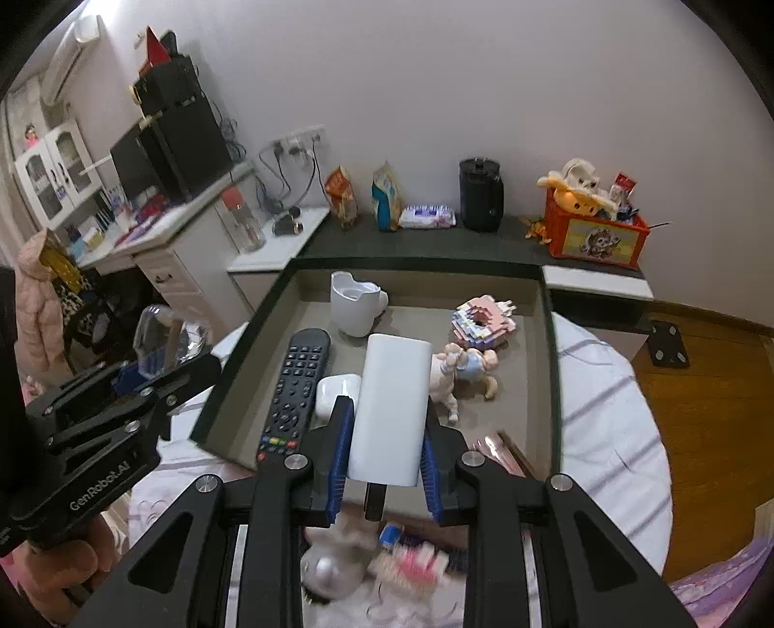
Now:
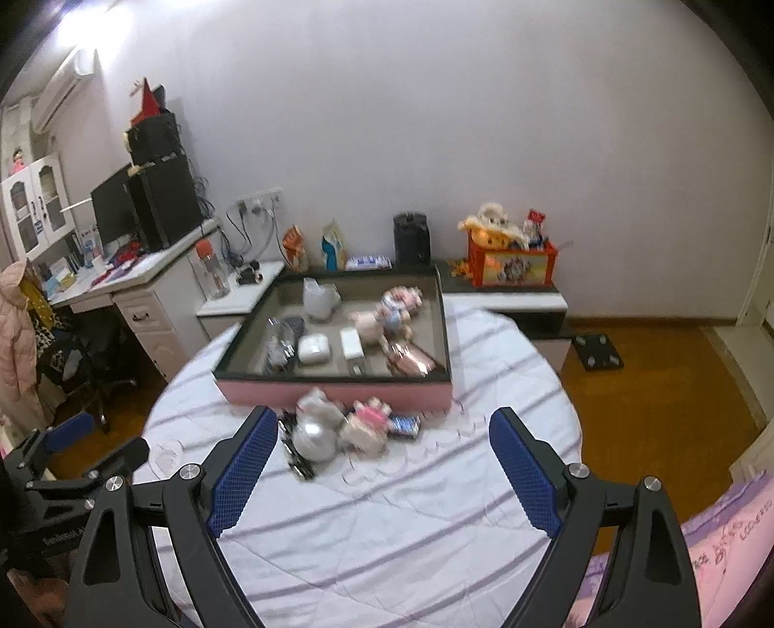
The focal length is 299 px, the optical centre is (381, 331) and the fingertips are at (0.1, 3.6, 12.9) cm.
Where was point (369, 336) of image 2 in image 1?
[431, 397]
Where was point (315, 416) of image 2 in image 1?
[332, 548]
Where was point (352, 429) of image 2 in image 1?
[386, 579]
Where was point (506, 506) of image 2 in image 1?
out of view
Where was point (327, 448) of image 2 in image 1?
[347, 588]
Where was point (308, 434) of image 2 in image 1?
[320, 576]
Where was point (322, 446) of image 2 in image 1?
[340, 589]
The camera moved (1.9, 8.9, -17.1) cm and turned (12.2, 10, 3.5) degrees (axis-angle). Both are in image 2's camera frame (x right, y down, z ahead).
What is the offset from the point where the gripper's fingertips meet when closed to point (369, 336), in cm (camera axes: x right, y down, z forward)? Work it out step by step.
Match in image 1: (431, 397)
Lens distortion: small
Corrected for the turn = (431, 397) rotated by (-12.2, -10, -3.5) degrees = (386, 465)
Parallax in y = 465 - 336 = 129 px
Pixels from centre = 465 - 331 = 134 px
Depth = (focal length * move down - pixels from centre * move ahead) / parallax = (299 * 8.9 - 134 * (-17.1)) / 129 = (2661.1 - (-2291.4)) / 129 = 4952.5 / 129 = 38.4 cm
Right of the camera: about -1.6 cm
Down from the camera: about 0.8 cm
From the fingertips = (right, down, depth) - fingertips = (-1.6, 0.8, 38.4) - (0.1, 3.6, 12.9) = (-1.7, -2.8, 25.5) cm
Between the fingers? no
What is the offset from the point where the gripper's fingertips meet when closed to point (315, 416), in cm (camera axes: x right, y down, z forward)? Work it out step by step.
Match in image 1: (332, 548)
Lens distortion: too large to triangulate
Depth by eye: about 28.5 cm
Right of the camera: about -6.6 cm
Down from the camera: about 8.5 cm
From the fingertips = (right, down, depth) - fingertips = (-6.6, 8.5, 28.5) - (0.1, 3.6, 12.9) = (-6.7, 4.9, 15.6) cm
Between the fingers? no
